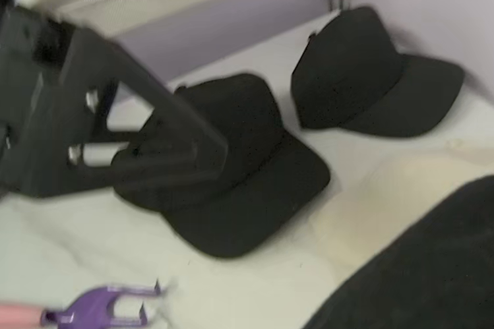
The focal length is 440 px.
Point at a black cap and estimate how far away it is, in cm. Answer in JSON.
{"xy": [363, 87], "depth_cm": 57.1}
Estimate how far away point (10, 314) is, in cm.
41.2
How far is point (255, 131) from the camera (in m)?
0.510
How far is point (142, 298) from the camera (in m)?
0.427
